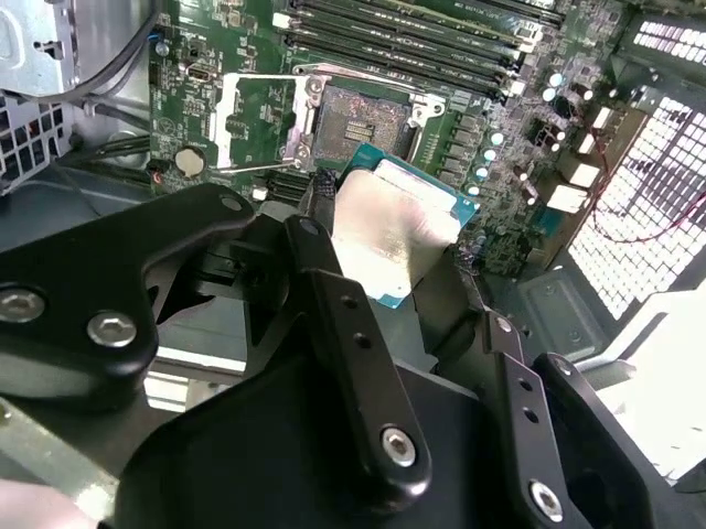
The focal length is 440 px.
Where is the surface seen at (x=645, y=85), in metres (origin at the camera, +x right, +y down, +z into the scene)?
(0.177, -0.106, 0.259)

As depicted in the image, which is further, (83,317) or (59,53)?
(59,53)

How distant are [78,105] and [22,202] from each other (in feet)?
0.26

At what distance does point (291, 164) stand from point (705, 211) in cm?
24.4

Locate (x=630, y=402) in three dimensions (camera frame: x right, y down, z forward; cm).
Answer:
(15.5, 7.8, 24.0)

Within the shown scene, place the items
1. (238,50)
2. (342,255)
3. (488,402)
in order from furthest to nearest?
(238,50), (342,255), (488,402)

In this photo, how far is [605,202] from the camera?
282mm

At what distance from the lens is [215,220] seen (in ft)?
0.31

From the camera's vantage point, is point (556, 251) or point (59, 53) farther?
point (556, 251)

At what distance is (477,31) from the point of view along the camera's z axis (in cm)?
25.6

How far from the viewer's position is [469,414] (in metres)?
0.09

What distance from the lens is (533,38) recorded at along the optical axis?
265mm

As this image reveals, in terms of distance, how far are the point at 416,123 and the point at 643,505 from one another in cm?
25.8

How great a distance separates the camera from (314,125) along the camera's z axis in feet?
0.98

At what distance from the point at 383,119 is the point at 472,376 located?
0.23m

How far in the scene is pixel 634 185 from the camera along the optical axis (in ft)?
0.85

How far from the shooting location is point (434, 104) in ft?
0.95

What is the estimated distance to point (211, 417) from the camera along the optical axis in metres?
0.06

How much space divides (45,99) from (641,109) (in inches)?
13.29

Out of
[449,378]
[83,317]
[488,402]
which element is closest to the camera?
[83,317]

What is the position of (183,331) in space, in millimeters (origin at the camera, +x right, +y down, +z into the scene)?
(-89, 37, 232)

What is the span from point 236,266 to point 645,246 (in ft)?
0.77

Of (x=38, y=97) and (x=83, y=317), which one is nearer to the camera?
(x=83, y=317)
